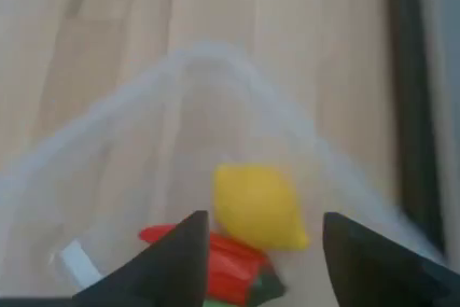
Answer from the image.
### Fingertips to the red chili pepper near 245,283, what's the distance?
Approximately 86 millimetres.

